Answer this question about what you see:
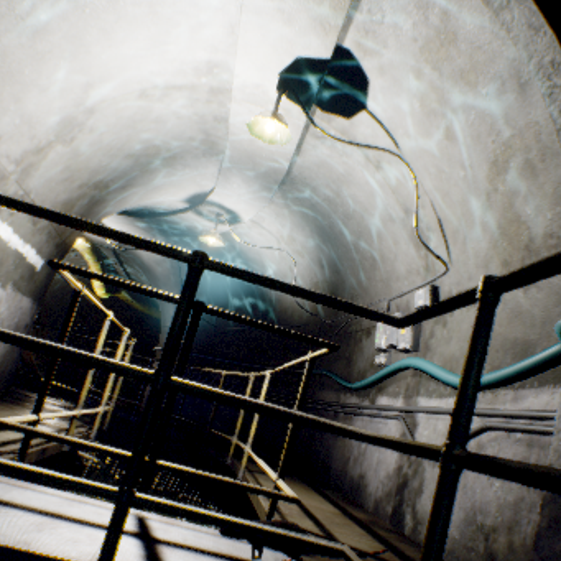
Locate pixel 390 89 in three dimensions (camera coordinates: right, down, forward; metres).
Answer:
(0.96, -1.63, 4.79)

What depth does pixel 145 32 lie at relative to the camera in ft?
15.8

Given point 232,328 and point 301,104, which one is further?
point 232,328

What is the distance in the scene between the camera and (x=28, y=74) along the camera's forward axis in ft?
14.8

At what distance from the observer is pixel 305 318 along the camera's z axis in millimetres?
9480

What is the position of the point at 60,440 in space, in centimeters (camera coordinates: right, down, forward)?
(-125, 91, 291)

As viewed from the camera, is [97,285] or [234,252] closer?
[234,252]

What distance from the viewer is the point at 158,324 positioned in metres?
23.5

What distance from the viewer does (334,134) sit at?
5872mm

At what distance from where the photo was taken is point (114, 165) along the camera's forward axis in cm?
675

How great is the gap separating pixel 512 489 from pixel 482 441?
0.55 meters

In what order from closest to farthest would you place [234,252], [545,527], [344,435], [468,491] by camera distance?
[344,435]
[545,527]
[468,491]
[234,252]

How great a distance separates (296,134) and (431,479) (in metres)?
3.86

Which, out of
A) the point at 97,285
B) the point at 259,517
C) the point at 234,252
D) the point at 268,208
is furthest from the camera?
the point at 97,285

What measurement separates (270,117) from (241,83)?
0.75 meters

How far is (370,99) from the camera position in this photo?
506 centimetres

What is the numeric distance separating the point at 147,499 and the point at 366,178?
15.8 feet

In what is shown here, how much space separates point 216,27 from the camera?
4.89m

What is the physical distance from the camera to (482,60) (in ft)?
12.6

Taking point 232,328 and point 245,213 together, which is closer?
point 245,213

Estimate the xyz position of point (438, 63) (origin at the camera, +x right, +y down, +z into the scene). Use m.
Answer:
(1.20, -1.61, 4.19)

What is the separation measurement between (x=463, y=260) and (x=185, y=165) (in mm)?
4267

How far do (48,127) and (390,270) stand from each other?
3997 mm
